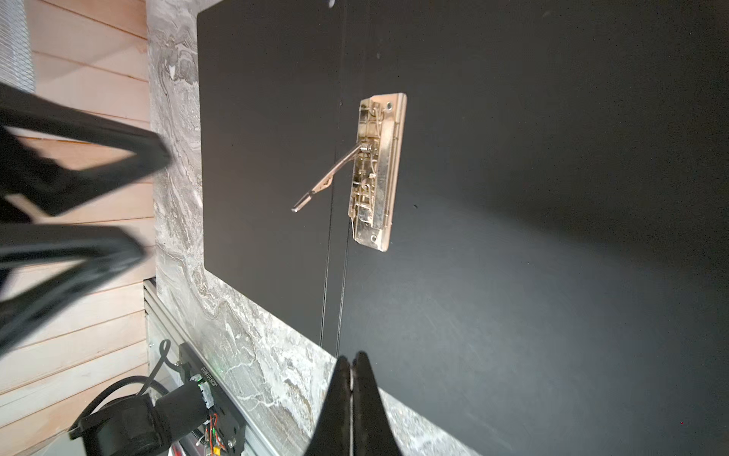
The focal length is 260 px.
Operator: How far away does the lever at pixel (323,179) sit from the point where this was shot?
1. 0.205 m 2. 0.118 m 3. 0.626 m 4. 0.358 m
Robot: 1
Operator: Let me know the depth of point (460,122).
1. 0.146 m 2. 0.074 m 3. 0.019 m 4. 0.038 m
Robot: 1
Operator: From this vantage point, how far off is point (434,147)?
1. 0.049 m 2. 0.087 m 3. 0.280 m 4. 0.156 m
Robot: 4
